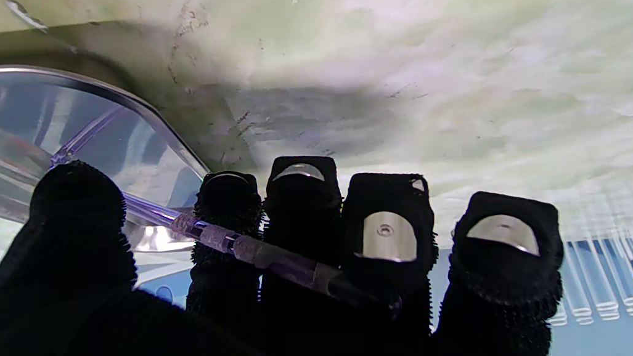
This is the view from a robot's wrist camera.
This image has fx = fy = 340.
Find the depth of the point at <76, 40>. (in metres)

0.081 metres

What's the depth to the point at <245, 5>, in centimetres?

7.6 centimetres

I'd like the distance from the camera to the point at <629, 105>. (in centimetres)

12.7 centimetres

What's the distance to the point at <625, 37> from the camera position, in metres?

0.094 metres

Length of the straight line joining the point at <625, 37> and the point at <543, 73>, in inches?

0.8 inches

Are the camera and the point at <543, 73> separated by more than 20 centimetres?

nope

